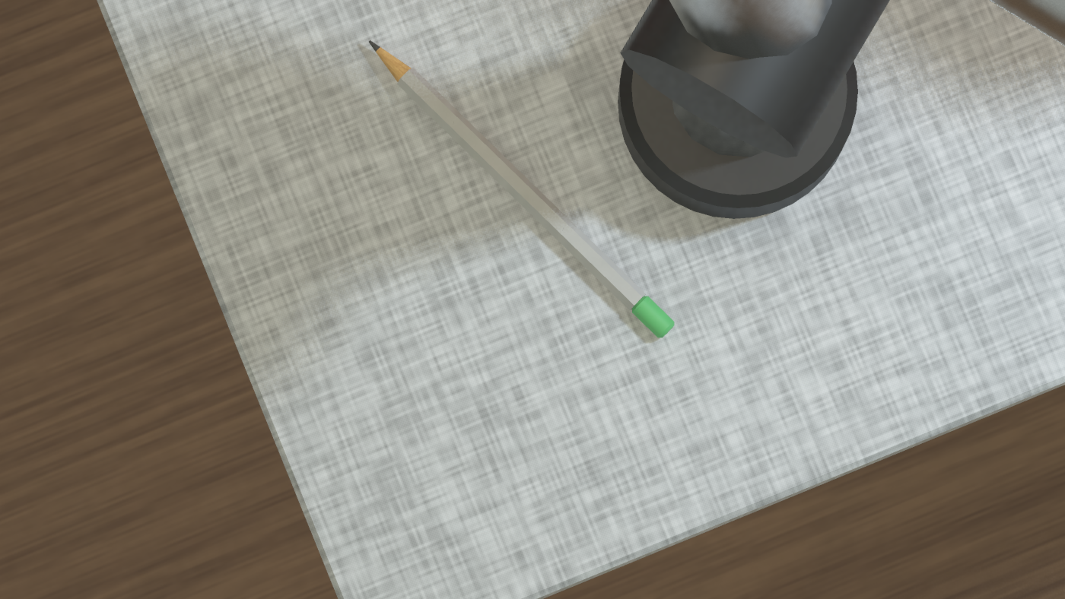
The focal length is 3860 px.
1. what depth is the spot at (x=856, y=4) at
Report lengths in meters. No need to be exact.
1.2
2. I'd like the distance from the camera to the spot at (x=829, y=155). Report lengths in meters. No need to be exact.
1.3
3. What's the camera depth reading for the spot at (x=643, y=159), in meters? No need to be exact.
1.3
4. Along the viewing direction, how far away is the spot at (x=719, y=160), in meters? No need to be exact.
1.3
